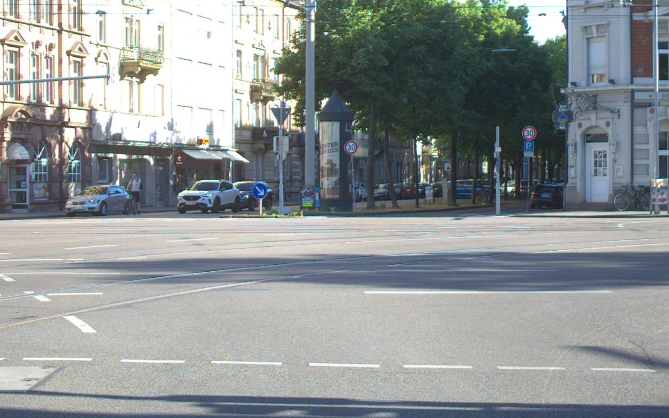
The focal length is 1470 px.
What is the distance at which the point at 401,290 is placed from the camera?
17414mm

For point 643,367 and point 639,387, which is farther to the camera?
point 643,367

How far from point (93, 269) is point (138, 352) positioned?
29.6 ft

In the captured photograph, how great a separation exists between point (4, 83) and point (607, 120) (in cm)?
2406

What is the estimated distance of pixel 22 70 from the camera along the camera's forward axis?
68.3m

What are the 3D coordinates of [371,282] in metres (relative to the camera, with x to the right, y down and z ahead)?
(0.47, 0.92, 18.49)

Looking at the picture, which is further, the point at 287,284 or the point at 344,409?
the point at 287,284

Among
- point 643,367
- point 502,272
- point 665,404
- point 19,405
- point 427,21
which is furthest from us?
point 427,21

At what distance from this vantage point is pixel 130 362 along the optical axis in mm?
10826

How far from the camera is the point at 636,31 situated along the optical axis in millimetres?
57680

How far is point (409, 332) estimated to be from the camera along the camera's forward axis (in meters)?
13.2

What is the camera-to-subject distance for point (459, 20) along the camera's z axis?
69123mm

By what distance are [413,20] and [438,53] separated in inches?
85.5

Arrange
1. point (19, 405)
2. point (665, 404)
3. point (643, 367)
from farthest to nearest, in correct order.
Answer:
point (643, 367) → point (665, 404) → point (19, 405)

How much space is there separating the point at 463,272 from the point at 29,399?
11.6m

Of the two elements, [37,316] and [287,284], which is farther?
[287,284]

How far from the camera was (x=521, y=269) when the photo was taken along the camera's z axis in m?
20.8

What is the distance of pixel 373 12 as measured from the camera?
2598 inches

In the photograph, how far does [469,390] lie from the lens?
392 inches

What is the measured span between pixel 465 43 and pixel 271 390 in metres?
60.6

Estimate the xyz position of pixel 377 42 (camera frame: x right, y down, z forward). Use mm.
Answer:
(1975, -7589, 67454)

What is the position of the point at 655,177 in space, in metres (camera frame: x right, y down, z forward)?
(12.59, -1.24, 57.72)

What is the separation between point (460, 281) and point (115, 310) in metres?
5.45
